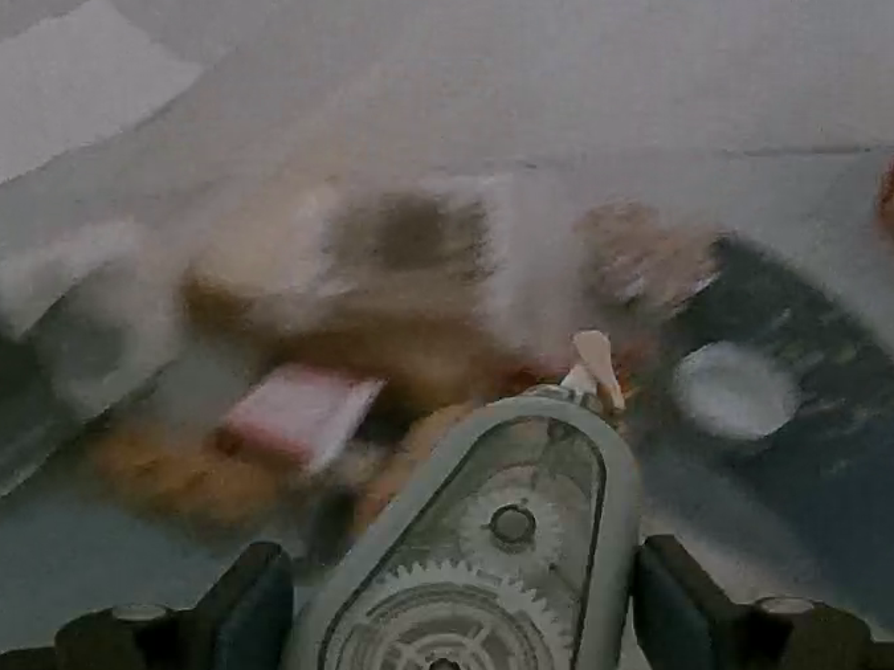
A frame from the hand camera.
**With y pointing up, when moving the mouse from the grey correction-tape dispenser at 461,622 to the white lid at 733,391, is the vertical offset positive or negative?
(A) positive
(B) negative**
A

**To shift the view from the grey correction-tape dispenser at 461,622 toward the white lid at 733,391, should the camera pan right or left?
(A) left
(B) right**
B

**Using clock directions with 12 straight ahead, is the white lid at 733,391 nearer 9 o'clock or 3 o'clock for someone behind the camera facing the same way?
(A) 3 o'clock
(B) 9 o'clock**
A

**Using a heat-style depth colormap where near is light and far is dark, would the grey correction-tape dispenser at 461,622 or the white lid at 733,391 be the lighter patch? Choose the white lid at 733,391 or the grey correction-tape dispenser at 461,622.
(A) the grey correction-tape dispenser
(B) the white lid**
A

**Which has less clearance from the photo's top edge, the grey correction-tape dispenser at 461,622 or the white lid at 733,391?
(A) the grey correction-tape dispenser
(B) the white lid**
B

